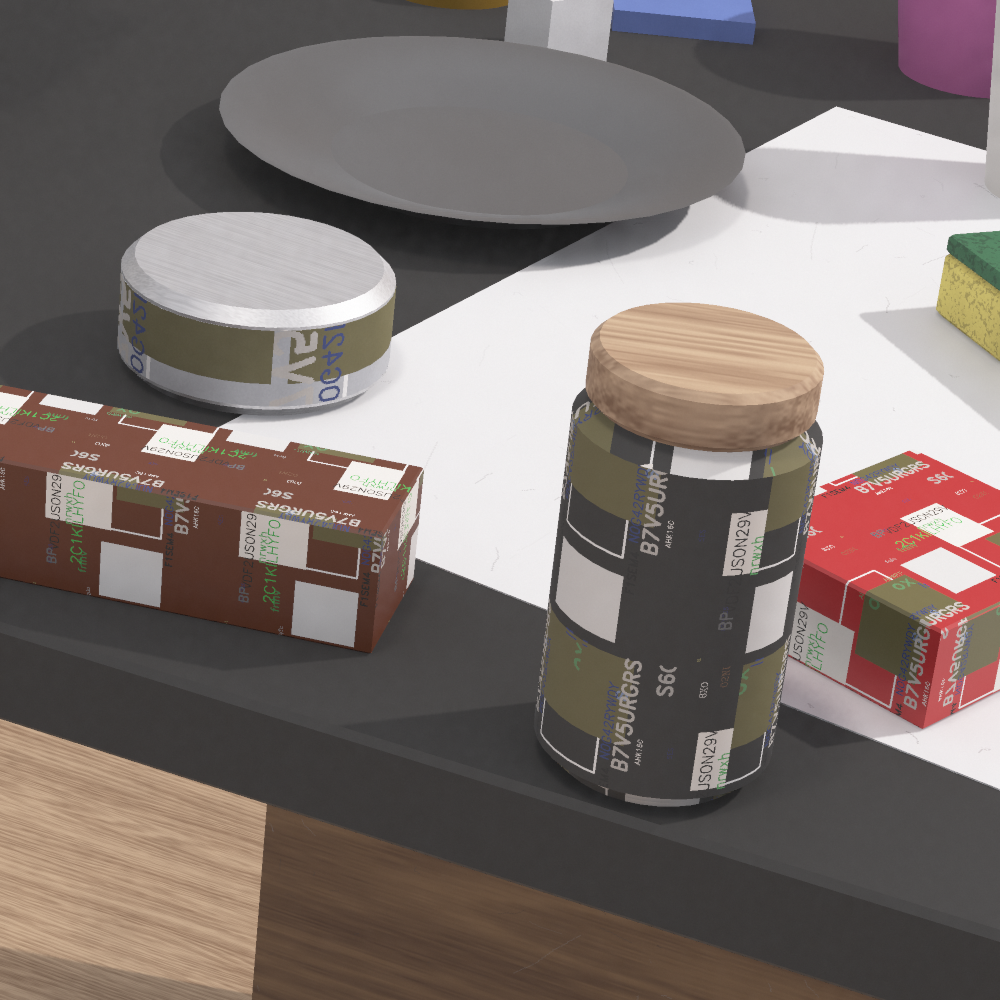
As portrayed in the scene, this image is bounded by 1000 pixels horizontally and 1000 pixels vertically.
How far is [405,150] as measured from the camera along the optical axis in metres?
1.130

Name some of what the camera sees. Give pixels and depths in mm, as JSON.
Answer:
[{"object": "plate", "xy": [482, 131], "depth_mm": 1156}, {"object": "box", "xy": [903, 587], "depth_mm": 804}]

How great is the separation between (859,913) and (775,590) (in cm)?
8.0

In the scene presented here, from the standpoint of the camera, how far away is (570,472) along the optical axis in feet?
2.398

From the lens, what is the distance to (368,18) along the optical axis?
1.277 meters

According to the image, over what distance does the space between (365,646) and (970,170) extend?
46.7 centimetres

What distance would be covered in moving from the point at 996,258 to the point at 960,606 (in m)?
0.255

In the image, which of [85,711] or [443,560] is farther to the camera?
[443,560]

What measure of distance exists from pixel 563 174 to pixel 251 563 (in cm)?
36.1

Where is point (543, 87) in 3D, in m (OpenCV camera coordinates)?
(0.017, -0.160, 1.188)

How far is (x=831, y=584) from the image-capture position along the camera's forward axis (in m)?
0.808

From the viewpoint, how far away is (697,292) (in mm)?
1047

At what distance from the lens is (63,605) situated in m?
0.813

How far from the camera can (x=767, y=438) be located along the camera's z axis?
70.8cm

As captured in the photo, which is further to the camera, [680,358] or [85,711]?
[85,711]

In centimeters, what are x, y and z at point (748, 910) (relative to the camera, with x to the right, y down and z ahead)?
(6.0, 10.0, 74.4)

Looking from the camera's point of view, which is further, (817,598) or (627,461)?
(817,598)

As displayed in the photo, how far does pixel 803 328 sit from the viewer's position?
102.9 cm
